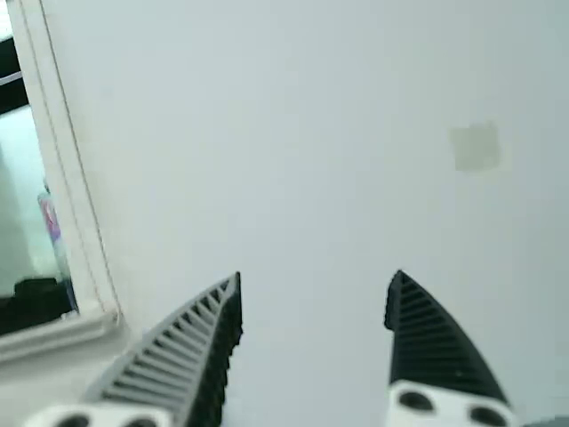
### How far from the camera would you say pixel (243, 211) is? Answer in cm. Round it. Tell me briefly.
Pixel (243, 211) has a depth from the camera of 61 cm.

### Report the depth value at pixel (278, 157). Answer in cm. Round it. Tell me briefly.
Measured from the camera, pixel (278, 157) is 60 cm away.

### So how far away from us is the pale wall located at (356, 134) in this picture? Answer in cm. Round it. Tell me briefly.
Looking through the camera, the pale wall located at (356, 134) is about 58 cm away.

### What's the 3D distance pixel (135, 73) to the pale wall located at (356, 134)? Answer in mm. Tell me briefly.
The estimated distance from the pale wall located at (356, 134) to pixel (135, 73) is 361 mm.

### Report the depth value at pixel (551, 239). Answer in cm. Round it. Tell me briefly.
Pixel (551, 239) appears at a camera distance of 54 cm.

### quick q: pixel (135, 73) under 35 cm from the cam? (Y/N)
N

